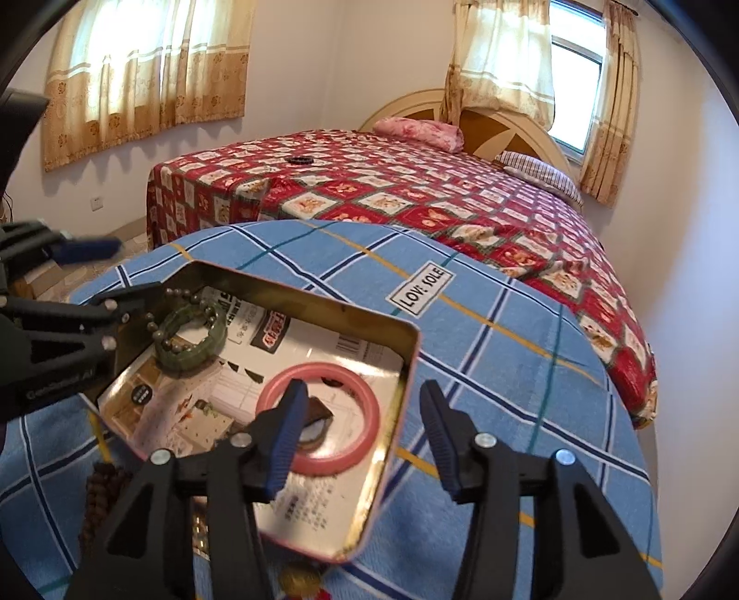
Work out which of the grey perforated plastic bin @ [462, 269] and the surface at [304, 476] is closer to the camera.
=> I'd need a view that shows the grey perforated plastic bin, and this one doesn't.
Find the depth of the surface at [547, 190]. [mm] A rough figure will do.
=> around 1367mm
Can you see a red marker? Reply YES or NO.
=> NO
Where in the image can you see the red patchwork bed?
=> [416, 194]
